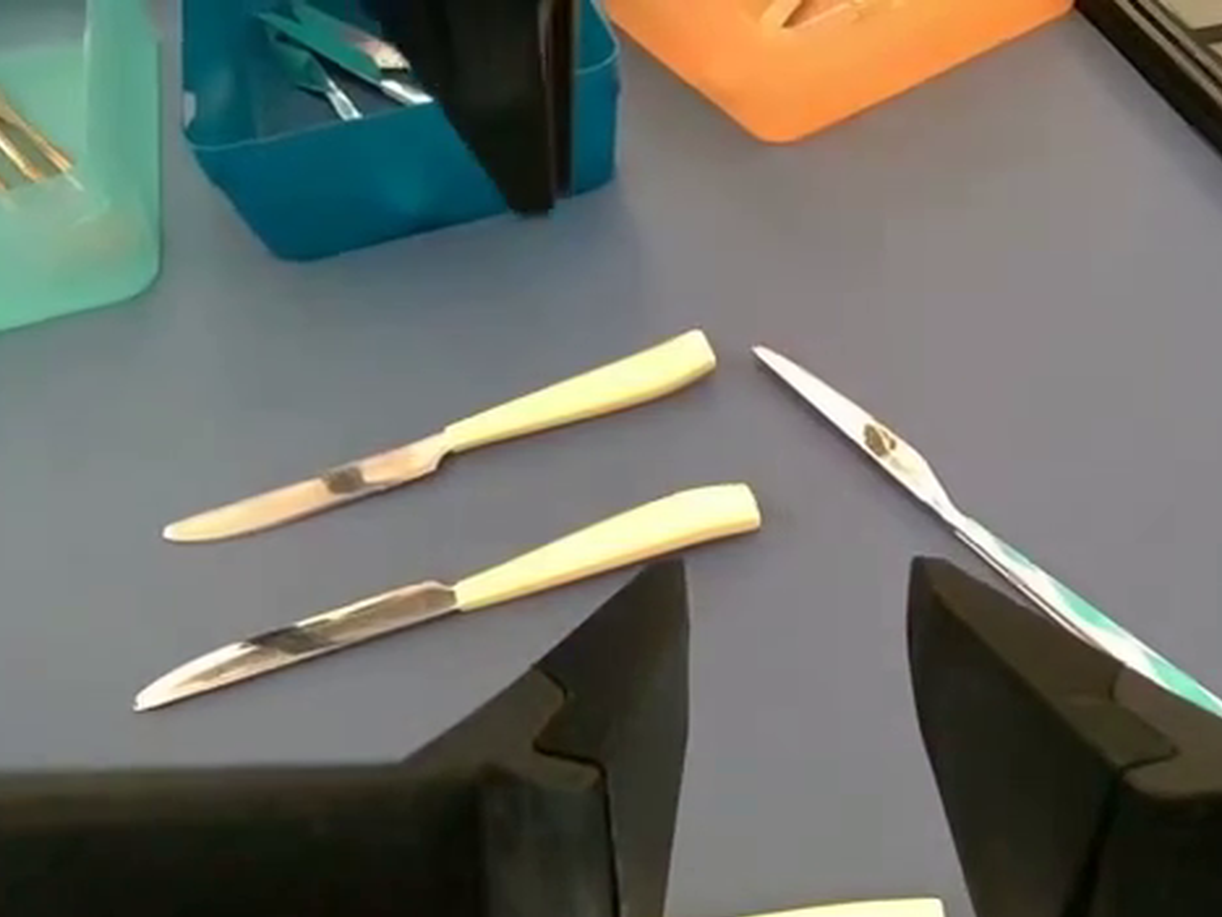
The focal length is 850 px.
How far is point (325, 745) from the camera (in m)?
0.27
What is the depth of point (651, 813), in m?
0.08
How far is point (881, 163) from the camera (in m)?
0.43
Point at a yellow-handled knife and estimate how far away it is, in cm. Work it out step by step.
Position in the image: (667, 367)
Edges: (200, 540), (712, 350)
Span in the image = √((712 − 200)² + (540 − 350)²) = 546 px
Real span ≈ 20.6 cm
Distance from the camera = focal length × real span ÷ span in the image = 850 × 20.6 ÷ 546 = 32.1 cm
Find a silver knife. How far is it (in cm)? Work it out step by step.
Position in the image: (706, 513)
Edges: (165, 675), (754, 500)
Span in the image = √((754 − 165)² + (675 − 500)²) = 614 px
Real span ≈ 20.8 cm
Distance from the camera = focal length × real span ÷ span in the image = 850 × 20.8 ÷ 614 = 28.8 cm
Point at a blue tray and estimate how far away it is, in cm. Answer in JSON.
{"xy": [335, 184], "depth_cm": 36.2}
